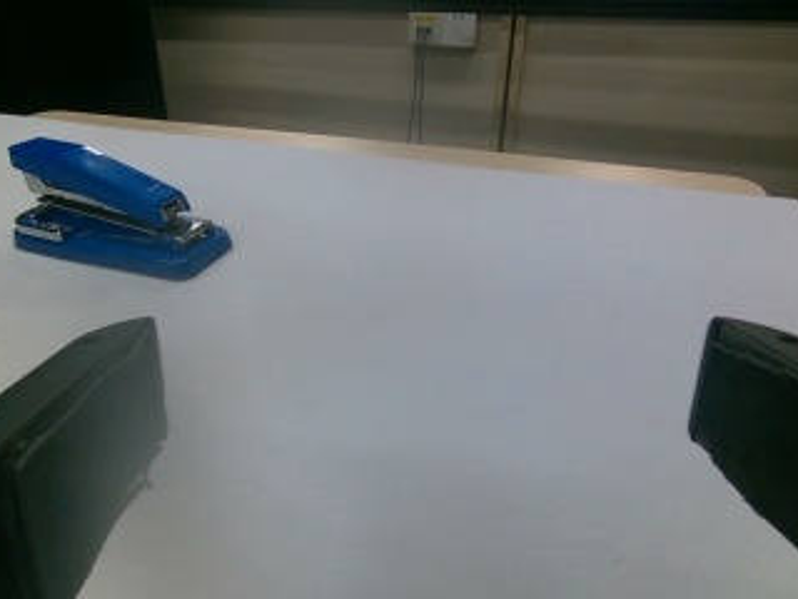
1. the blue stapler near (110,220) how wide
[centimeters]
6
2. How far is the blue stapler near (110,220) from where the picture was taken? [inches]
12
